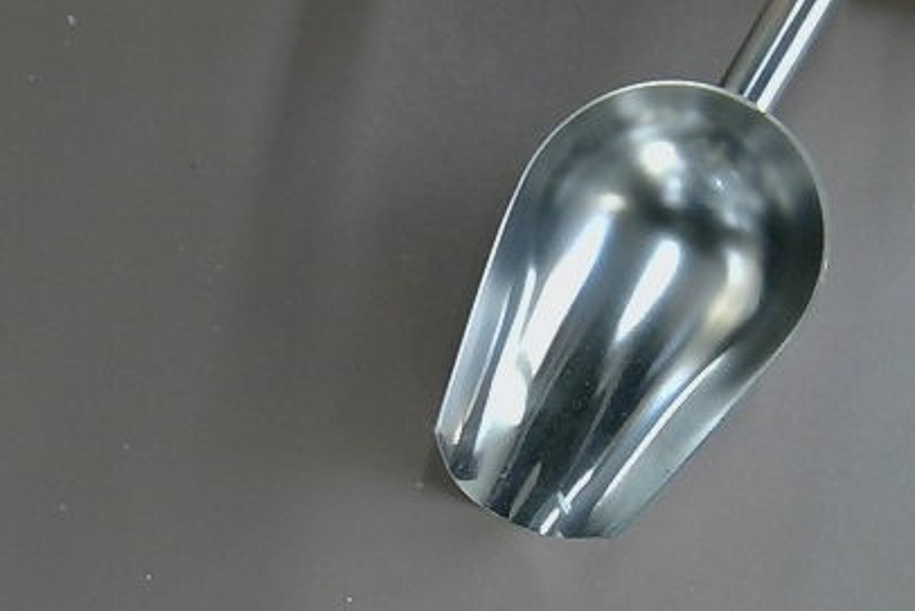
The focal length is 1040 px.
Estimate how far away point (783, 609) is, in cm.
35.9
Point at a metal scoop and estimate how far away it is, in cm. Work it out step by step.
Position in the image: (656, 262)
Opposite edges: (548, 139), (819, 274)
Apparent span = √((819 − 548)² + (274 − 139)²) = 303 px
Real span ≈ 9.4 cm
Depth = focal length × real span ÷ apparent span = 1040 × 9.4 ÷ 303 = 32.3 cm
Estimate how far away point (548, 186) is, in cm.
32.4
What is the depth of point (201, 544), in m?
0.349
